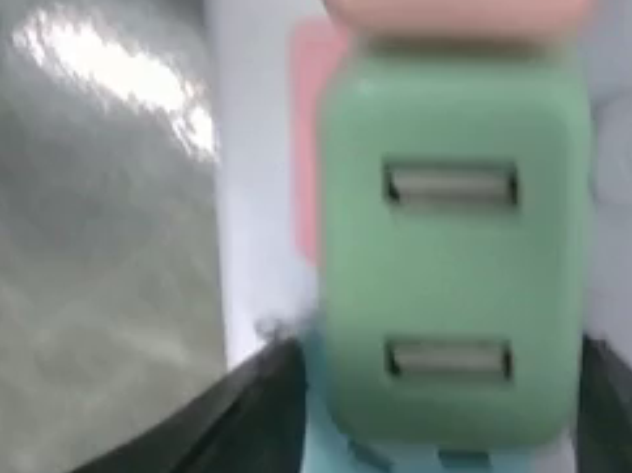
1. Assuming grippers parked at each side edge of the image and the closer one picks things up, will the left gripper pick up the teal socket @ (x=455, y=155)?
no
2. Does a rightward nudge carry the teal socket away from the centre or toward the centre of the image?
away from the centre
